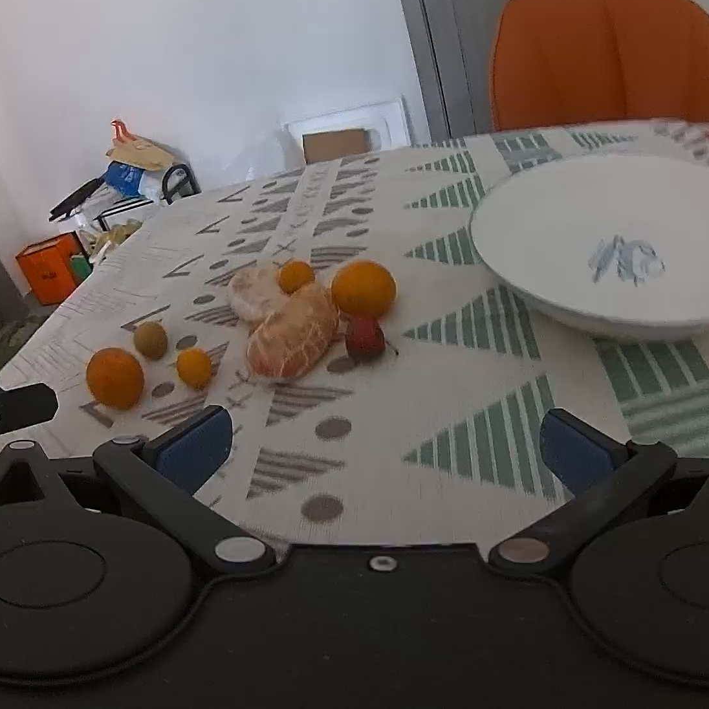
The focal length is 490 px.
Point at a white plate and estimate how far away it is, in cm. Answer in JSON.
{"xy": [622, 246], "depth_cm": 29.0}
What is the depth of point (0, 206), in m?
2.004
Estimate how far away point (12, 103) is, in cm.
170.1
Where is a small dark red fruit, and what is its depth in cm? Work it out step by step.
Location: (363, 339)
Opposite edges: (366, 317), (366, 360)
Apparent span = 360 - 317 = 43 px
Actual span ≈ 2.4 cm
Distance = focal length · actual span / apparent span = 490 · 2.4 / 43 = 27.3 cm
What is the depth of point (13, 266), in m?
2.139
